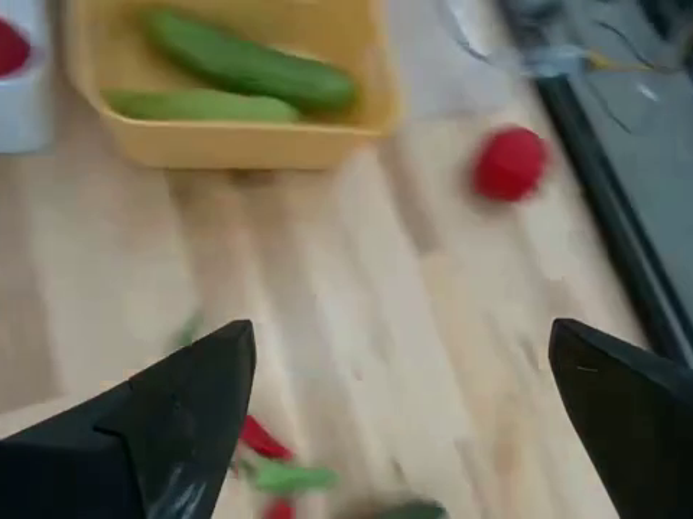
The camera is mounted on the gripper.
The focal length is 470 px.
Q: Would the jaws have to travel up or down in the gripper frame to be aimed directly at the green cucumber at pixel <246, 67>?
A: up
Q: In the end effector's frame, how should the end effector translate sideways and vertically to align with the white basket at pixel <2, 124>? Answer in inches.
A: left: 8.9 and up: 1.4
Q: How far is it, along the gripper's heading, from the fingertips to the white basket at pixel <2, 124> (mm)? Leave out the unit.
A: 190
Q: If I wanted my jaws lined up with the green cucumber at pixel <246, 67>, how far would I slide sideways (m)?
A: left: 0.098
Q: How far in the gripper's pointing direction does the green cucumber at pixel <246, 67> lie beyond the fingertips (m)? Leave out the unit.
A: 0.278
